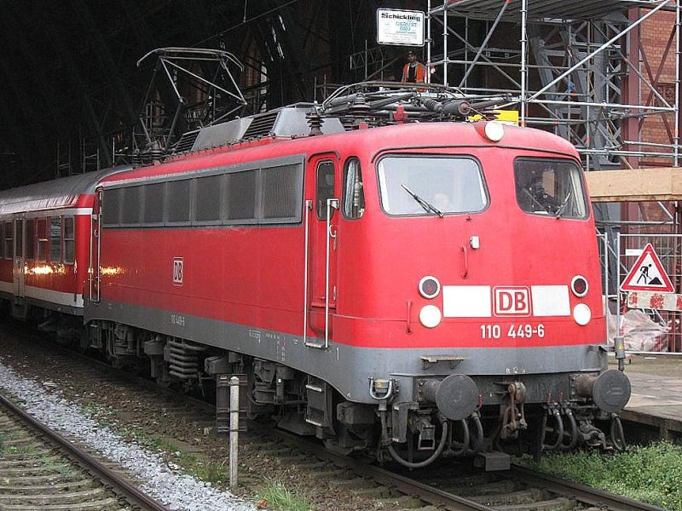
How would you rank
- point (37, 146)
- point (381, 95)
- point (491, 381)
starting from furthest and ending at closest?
point (37, 146)
point (381, 95)
point (491, 381)

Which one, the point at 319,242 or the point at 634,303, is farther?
the point at 634,303

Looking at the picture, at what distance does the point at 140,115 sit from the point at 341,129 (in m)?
11.7

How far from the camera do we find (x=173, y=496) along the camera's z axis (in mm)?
9453

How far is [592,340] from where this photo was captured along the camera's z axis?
941cm

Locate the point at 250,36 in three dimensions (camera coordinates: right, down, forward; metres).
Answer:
(-2.36, -5.71, 27.83)

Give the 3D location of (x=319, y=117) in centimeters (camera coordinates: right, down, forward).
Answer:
(-21, -136, 1057)

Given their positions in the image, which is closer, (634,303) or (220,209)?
(220,209)

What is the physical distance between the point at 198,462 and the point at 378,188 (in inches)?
146

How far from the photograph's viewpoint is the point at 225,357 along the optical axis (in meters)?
12.3

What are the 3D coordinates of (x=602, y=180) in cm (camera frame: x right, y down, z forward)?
(389, -111, 1592)

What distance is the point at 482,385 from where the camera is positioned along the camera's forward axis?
8.91 m

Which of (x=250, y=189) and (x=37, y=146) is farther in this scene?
(x=37, y=146)

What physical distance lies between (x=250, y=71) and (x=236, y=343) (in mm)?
24635

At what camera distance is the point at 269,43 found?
27141 millimetres

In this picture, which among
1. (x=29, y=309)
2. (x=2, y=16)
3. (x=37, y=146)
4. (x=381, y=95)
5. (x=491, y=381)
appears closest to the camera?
(x=491, y=381)

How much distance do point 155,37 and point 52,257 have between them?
14.3 meters

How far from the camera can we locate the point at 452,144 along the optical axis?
919 cm

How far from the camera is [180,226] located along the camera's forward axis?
1315 cm

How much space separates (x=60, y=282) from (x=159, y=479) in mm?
10077

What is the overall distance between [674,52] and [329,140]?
14114 mm

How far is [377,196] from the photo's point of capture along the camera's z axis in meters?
8.97

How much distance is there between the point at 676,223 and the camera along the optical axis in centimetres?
1895
